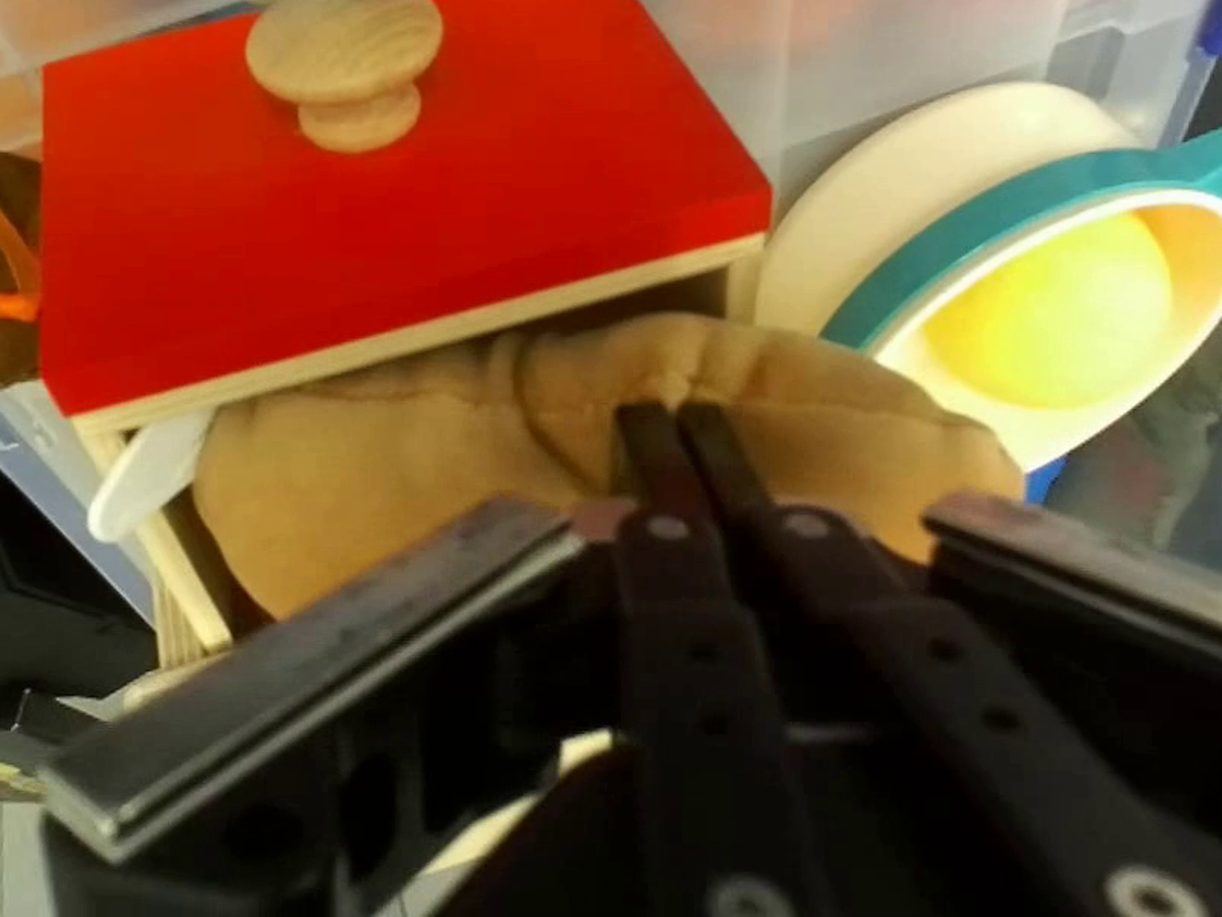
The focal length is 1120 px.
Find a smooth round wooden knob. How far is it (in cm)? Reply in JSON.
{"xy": [340, 49], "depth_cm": 18.1}
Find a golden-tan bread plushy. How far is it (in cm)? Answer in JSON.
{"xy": [347, 461], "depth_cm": 17.1}
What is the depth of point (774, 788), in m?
0.077
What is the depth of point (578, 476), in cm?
16.6
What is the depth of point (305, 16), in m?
0.185
